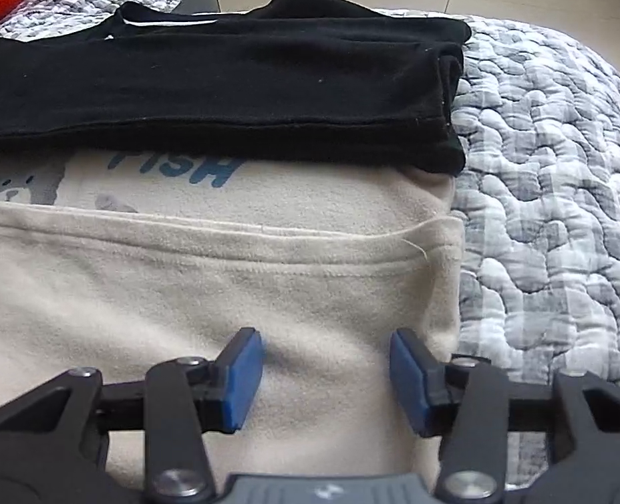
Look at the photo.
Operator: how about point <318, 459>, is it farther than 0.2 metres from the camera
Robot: nope
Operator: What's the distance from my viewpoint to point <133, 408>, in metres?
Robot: approximately 0.085 metres
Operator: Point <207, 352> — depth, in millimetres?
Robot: approximately 175 millimetres
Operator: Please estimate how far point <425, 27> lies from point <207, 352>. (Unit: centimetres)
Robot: approximately 23.0 centimetres
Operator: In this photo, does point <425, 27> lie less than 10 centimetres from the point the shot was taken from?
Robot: nope
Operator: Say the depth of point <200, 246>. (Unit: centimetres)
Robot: approximately 20.3 centimetres
